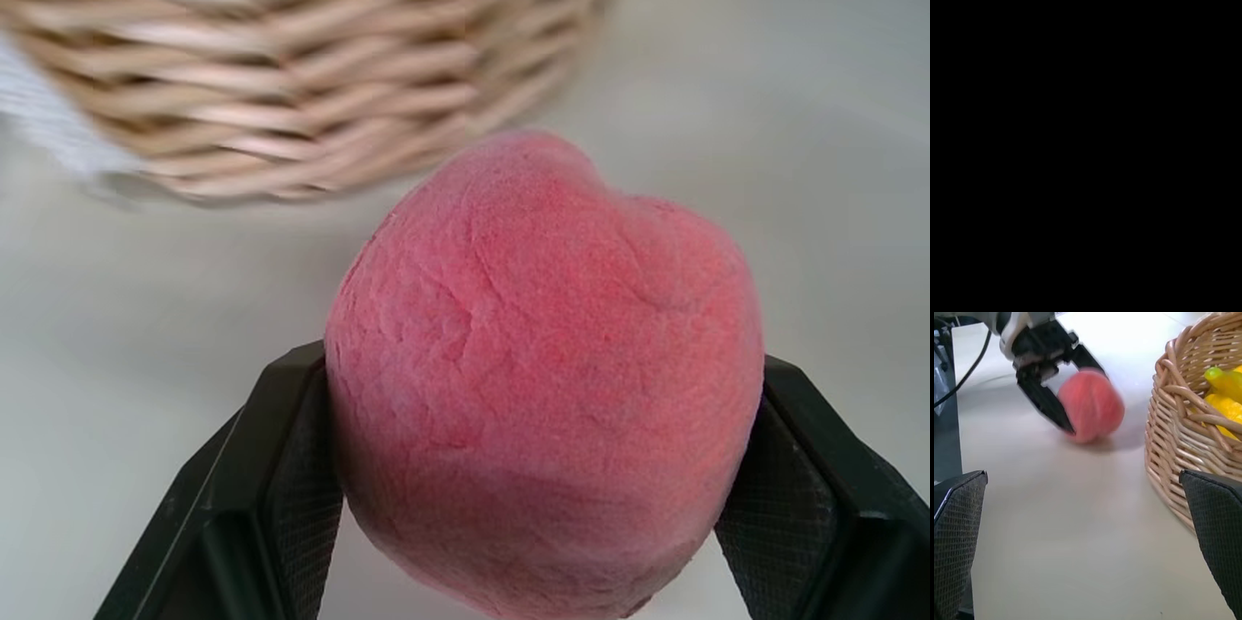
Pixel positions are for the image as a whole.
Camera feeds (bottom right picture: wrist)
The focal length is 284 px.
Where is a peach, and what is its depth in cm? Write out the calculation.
Position in the image: (1091, 405)
Edge pixels: (1079, 371), (1105, 436)
Size in pixels = √((1105 - 1079)² + (436 - 371)²) = 70 px
True size ≈ 6.3 cm
Distance from the camera = focal length × true size / size in pixels = 284 × 6.3 / 70 = 25.6 cm
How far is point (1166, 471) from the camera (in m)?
0.205
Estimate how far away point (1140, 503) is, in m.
0.232
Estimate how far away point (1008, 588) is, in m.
0.193
